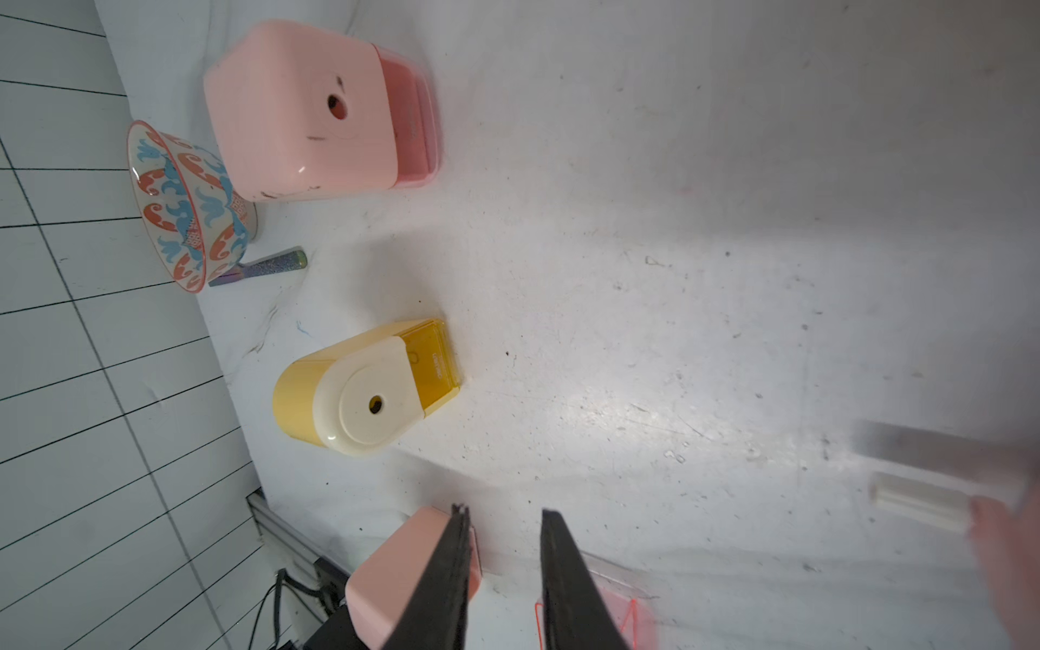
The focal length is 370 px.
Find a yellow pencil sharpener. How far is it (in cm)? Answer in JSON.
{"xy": [352, 394], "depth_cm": 17.0}
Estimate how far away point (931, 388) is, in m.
0.113
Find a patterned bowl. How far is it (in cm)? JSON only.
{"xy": [200, 222], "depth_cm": 26.3}
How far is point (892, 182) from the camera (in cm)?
10.5
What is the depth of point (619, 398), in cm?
17.3
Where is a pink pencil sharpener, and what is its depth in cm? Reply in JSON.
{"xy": [319, 104], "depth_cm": 13.7}
